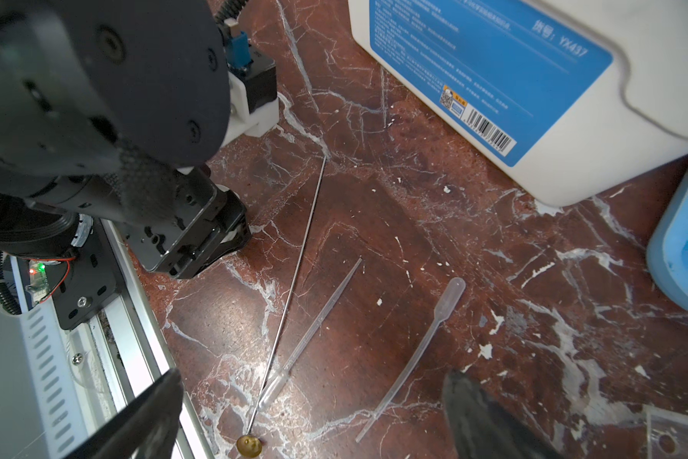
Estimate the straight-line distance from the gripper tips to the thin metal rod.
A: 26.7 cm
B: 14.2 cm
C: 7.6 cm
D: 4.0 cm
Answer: B
